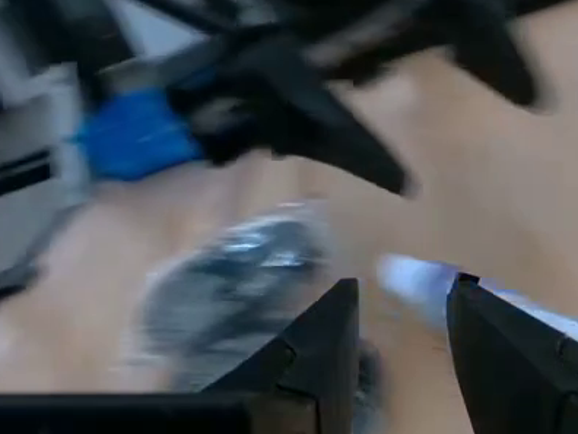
From the lens, the spot at pixel (35, 345) is about twenty-nine centimetres away.
From the lens, the spot at pixel (428, 336) is about eighteen centimetres away.
From the lens, the spot at pixel (121, 240) is about thirty-six centimetres away.
From the lens, the spot at pixel (199, 124) is about twenty centimetres away.
From the lens, the spot at pixel (18, 235) is about forty-five centimetres away.
From the lens, the spot at pixel (464, 313) is about nine centimetres away.
The estimated depth of the spot at pixel (66, 390) from the camera is twenty-four centimetres.
